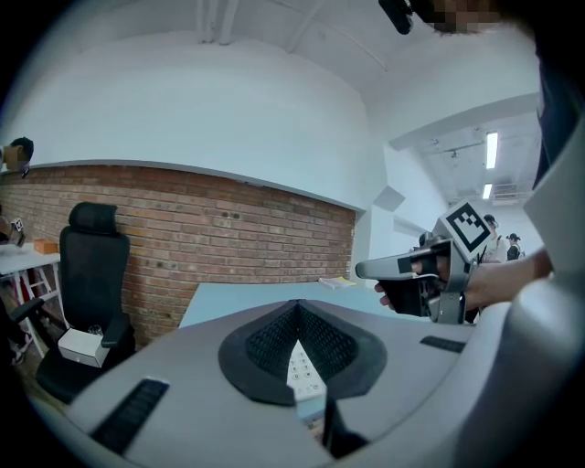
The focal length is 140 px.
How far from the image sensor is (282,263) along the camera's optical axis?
0.974m

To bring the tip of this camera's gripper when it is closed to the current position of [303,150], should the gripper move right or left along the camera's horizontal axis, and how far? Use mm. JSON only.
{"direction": "right", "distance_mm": 54}

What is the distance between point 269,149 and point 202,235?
671mm

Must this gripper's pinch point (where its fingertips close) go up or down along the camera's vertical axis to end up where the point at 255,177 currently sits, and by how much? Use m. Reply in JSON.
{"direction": "up", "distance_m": 0.373}

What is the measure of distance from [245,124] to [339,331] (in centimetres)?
103.1

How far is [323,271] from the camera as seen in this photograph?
1.129 metres

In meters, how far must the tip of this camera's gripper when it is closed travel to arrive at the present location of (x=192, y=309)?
0.608

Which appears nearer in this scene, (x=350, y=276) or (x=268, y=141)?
(x=268, y=141)

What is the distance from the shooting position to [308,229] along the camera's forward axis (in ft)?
3.497

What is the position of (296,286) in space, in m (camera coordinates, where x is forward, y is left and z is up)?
(0.938, -0.017, -0.382)

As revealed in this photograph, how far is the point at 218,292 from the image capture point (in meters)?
0.669

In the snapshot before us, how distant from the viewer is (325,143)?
97.2cm

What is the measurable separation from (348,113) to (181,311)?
2217 millimetres

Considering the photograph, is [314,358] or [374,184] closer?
[314,358]

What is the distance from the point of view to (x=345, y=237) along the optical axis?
1238 mm

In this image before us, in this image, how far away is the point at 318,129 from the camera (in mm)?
945

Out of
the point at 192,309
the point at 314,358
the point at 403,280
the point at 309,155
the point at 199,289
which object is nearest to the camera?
the point at 314,358

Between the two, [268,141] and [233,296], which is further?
[268,141]

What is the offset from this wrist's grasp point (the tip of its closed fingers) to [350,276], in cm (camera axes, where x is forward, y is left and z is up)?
(114.9, -54.2, -37.5)

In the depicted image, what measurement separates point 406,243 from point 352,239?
49.94 inches

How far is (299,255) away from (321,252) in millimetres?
205

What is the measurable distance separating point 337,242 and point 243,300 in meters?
0.894

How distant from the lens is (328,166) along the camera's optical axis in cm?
98.0

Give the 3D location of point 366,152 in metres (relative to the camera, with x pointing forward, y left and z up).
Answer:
(1.205, -0.747, 0.829)

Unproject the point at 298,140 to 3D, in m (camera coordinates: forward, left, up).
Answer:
(0.869, -0.030, 0.654)

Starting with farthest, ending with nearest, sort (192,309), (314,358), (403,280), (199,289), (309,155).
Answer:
(309,155)
(199,289)
(192,309)
(403,280)
(314,358)

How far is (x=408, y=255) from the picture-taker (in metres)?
0.142
